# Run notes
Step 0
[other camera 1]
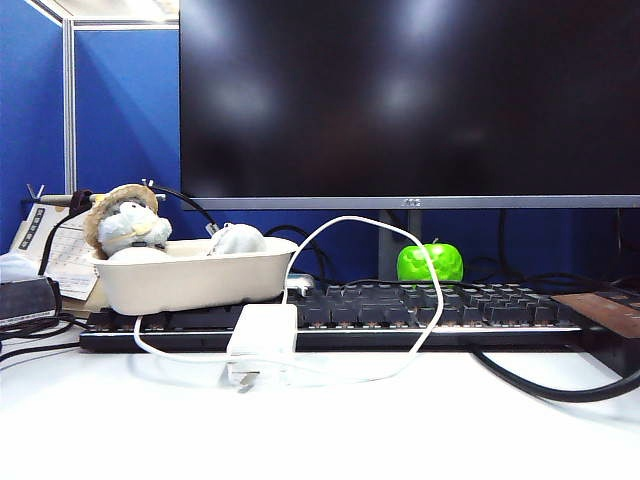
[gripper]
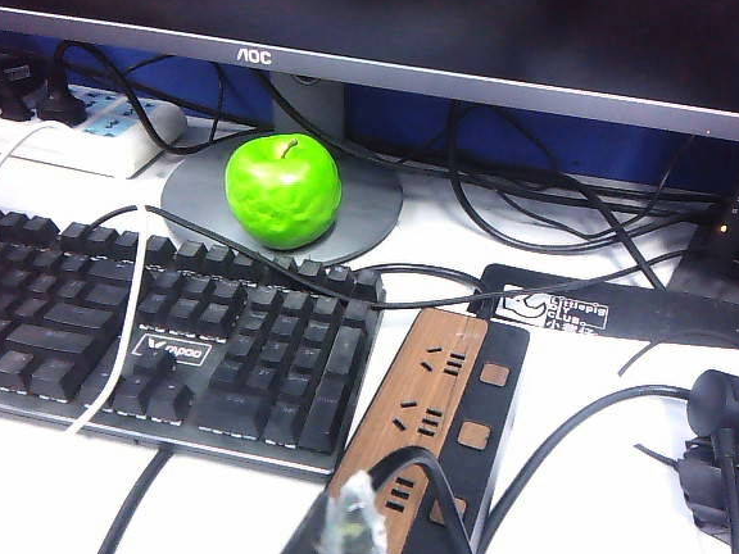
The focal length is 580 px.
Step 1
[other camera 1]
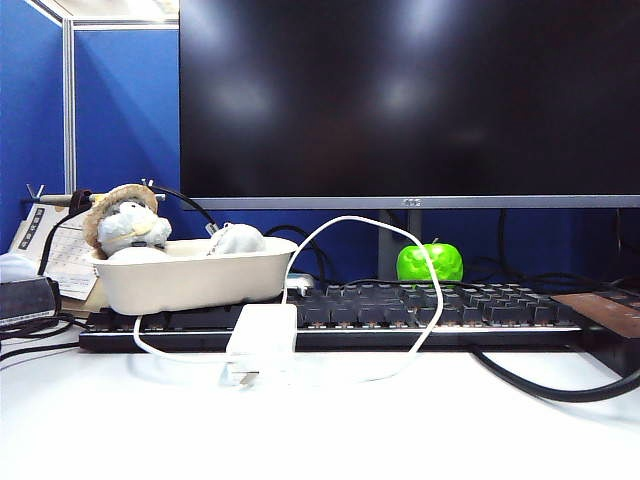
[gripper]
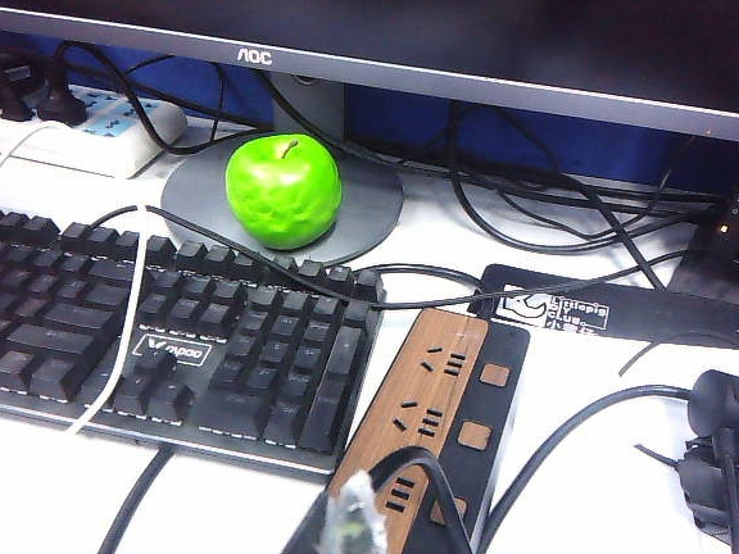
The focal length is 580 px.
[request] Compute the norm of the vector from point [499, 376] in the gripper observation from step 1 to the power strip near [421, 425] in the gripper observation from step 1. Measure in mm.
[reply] 54mm
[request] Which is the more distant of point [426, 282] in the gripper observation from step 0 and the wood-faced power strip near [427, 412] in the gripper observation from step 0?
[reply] Point [426, 282] in the gripper observation from step 0
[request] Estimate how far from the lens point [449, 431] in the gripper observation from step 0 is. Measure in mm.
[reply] 293mm
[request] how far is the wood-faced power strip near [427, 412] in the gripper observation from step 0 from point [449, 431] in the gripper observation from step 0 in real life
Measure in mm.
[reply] 17mm
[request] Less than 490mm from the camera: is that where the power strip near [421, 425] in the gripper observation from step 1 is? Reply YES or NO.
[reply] YES
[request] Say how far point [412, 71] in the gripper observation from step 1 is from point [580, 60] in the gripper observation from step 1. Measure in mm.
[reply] 99mm
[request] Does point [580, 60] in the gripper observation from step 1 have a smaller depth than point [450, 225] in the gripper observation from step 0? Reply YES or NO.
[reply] YES
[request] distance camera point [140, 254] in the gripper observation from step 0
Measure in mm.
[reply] 314mm
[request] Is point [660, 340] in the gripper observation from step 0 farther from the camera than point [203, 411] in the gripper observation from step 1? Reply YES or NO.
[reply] YES
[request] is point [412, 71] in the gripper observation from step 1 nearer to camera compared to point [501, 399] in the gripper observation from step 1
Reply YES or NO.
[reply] NO
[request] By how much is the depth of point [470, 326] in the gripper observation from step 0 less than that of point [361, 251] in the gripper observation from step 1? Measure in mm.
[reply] 93mm
